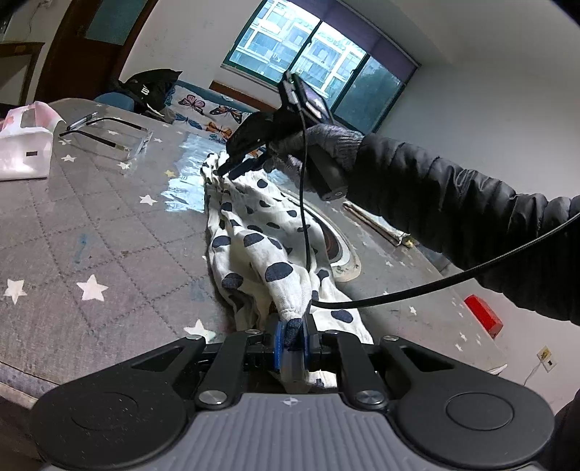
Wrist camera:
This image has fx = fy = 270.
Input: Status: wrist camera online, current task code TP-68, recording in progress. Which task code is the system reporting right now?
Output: The current task code is TP-68.
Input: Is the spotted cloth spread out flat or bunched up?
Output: The spotted cloth is bunched up.
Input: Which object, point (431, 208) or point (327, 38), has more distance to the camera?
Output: Point (327, 38) is farther.
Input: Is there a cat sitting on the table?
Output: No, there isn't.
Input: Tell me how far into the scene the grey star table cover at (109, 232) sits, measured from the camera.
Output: Estimated at 216 millimetres.
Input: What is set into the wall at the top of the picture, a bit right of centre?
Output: A window
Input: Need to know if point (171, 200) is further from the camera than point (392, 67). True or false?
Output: False.
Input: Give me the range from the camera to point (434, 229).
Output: Its depth is about 260 millimetres.
